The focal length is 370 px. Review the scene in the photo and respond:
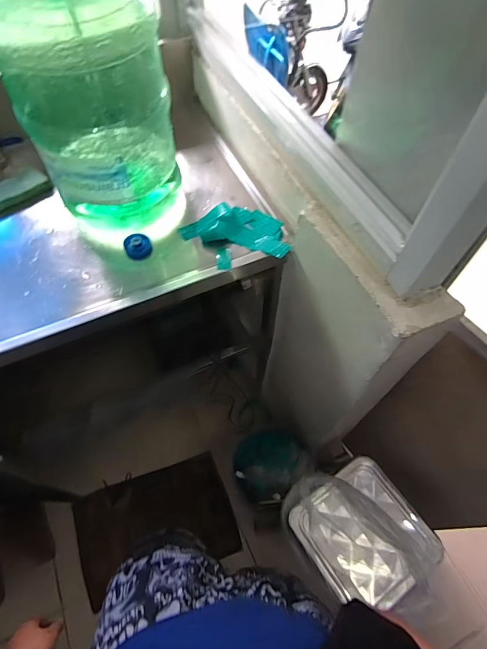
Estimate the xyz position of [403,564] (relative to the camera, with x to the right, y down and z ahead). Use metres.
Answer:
(0.356, 0.532, 0.829)

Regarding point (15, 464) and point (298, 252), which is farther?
point (15, 464)

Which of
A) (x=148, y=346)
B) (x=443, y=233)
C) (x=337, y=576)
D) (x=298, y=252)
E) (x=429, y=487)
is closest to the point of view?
(x=443, y=233)

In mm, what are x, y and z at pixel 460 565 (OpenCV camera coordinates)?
(683, 758, 1174)

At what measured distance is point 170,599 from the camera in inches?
20.86

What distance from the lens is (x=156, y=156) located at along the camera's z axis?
0.763m

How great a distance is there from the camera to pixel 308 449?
3.695 ft

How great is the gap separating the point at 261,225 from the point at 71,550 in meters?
1.173

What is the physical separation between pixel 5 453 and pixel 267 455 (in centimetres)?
69.8

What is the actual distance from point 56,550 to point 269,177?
1275 mm

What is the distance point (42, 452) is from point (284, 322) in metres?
0.773

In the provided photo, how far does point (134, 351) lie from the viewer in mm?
1242

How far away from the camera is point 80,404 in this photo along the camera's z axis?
3.740ft

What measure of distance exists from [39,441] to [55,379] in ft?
0.571

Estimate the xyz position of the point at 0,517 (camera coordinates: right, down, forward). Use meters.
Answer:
(-0.754, 0.599, 1.157)

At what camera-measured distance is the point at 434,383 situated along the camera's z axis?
78.3cm

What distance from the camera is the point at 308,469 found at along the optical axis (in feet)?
3.582

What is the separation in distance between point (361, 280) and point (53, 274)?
0.571 m

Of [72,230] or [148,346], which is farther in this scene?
[148,346]

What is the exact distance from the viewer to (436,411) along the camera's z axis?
2.708 feet

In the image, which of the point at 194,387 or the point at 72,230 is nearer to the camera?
the point at 72,230

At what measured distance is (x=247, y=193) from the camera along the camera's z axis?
0.828 meters

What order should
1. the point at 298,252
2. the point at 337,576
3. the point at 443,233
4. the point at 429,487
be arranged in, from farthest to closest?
the point at 429,487 → the point at 337,576 → the point at 298,252 → the point at 443,233
